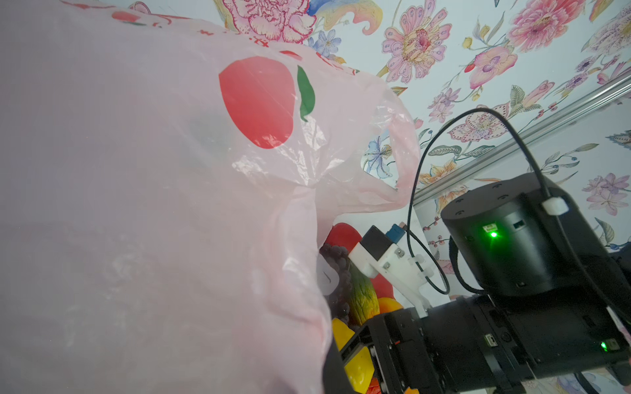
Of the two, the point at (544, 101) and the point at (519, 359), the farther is the point at (544, 101).
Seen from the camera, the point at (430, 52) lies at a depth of 481 mm.
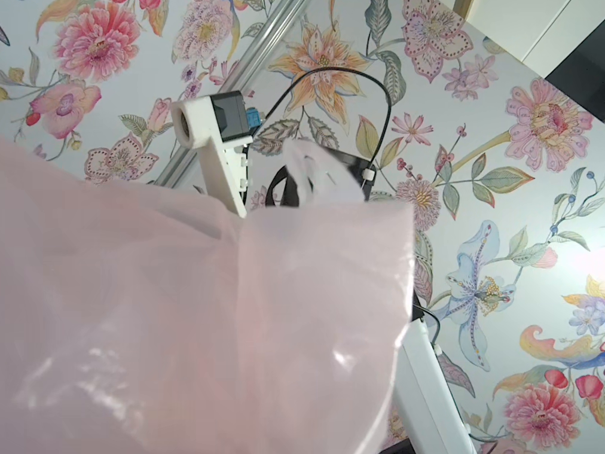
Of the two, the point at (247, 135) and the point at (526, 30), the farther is the point at (526, 30).
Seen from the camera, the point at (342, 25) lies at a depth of 853 mm.
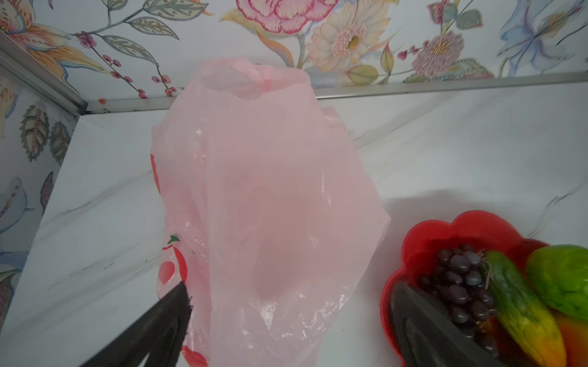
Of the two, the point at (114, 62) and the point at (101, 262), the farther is the point at (114, 62).
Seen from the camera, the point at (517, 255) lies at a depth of 261 mm.
